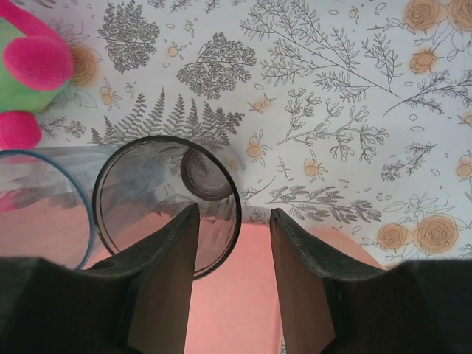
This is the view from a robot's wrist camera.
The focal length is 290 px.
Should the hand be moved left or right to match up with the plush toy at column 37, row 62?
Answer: Left
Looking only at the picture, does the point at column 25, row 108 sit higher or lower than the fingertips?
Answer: Higher
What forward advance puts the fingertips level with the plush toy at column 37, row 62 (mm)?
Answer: Roughly 126 millimetres
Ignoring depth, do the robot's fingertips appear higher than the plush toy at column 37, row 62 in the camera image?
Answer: No
